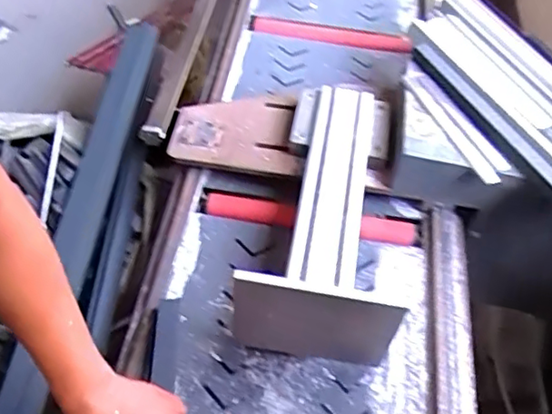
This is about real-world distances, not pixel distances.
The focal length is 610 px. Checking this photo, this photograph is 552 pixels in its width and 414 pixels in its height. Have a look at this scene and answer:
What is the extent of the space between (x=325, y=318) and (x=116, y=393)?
0.746 feet

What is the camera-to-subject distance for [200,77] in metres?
1.61

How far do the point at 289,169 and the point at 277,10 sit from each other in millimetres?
565

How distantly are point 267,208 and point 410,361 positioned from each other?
294 millimetres

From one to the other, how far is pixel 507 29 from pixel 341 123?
326 mm

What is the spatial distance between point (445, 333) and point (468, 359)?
0.05 m

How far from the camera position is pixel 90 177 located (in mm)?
983

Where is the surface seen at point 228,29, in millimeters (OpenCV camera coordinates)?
(-90, -335, 1146)

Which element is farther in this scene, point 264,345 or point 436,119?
point 436,119

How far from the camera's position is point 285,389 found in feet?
2.38

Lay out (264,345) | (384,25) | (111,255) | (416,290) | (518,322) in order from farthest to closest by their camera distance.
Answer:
(518,322) → (384,25) → (111,255) → (416,290) → (264,345)

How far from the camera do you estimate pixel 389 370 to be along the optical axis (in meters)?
0.75

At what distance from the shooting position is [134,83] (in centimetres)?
106.6

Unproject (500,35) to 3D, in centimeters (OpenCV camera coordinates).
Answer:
(35.8, -27.3, 96.8)

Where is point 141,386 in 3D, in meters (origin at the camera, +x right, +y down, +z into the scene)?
(-0.137, 0.182, 0.617)

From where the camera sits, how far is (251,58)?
1.13m

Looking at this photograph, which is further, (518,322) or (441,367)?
(518,322)

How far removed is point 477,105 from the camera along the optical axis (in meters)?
0.88

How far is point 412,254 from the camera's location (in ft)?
2.81

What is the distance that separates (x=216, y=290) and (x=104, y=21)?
6.512ft

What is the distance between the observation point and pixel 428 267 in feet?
2.76

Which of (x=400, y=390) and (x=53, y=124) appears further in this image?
(x=53, y=124)

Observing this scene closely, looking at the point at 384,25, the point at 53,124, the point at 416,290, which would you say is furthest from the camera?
the point at 384,25
